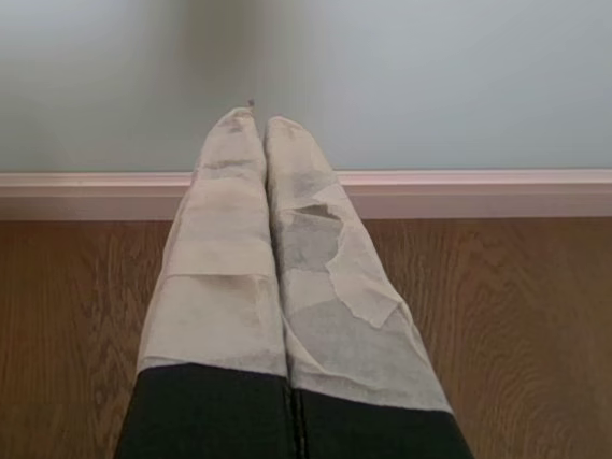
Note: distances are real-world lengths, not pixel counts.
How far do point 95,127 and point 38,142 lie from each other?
0.073 m

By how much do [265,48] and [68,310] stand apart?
40.0 cm

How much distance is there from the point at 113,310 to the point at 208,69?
330 millimetres

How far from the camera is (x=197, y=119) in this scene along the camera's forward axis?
28.19 inches

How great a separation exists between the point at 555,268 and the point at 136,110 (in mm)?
568

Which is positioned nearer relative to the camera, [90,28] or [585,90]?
[90,28]

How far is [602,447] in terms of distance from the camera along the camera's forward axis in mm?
831

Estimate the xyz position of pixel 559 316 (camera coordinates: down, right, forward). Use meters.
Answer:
(0.103, 0.301, 0.908)

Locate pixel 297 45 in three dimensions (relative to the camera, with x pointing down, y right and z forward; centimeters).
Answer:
(-16.9, -1.0, 63.3)

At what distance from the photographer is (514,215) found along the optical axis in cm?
95.7

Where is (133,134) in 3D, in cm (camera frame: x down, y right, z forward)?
(-10.3, -18.8, 73.0)

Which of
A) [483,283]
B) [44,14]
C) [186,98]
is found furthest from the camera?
[483,283]

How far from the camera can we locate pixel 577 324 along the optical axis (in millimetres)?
907

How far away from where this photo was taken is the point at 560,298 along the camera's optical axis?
919 millimetres

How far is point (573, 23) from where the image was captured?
650 millimetres

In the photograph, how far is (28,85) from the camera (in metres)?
0.638

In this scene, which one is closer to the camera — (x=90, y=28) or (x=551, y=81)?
(x=90, y=28)

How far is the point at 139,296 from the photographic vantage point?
0.827 m

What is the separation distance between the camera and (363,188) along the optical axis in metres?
0.857

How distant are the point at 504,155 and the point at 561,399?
0.283 m

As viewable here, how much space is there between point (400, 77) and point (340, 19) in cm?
10.7

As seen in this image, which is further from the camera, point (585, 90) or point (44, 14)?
point (585, 90)

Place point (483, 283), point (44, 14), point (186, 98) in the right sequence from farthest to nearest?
point (483, 283), point (186, 98), point (44, 14)
